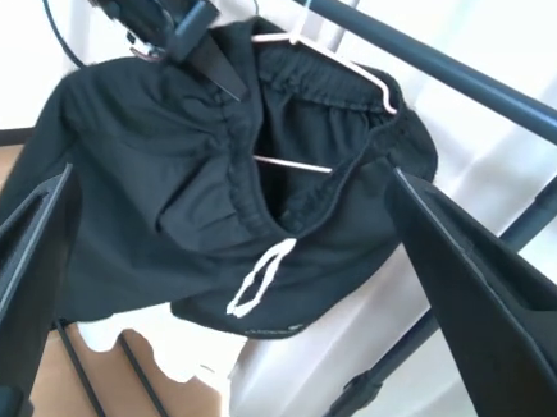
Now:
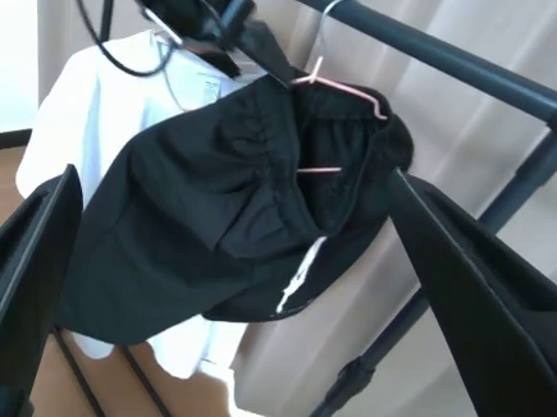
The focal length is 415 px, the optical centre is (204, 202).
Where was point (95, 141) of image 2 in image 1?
hidden
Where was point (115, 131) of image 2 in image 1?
hidden
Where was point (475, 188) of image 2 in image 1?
[492, 211]
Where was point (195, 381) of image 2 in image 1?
[192, 387]
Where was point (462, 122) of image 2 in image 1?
[481, 143]
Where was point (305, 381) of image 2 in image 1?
[306, 394]
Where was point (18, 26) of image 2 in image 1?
[42, 24]
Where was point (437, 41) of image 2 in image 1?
[462, 65]
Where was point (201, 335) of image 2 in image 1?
[206, 341]
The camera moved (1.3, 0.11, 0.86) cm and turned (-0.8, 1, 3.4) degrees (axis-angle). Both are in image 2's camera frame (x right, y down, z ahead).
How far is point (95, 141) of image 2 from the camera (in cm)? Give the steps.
In image 1: hidden, so can't triangulate
Estimated depth ≈ 66.4 cm
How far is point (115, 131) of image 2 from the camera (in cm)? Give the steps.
In image 1: hidden, so can't triangulate
Estimated depth ≈ 65.5 cm
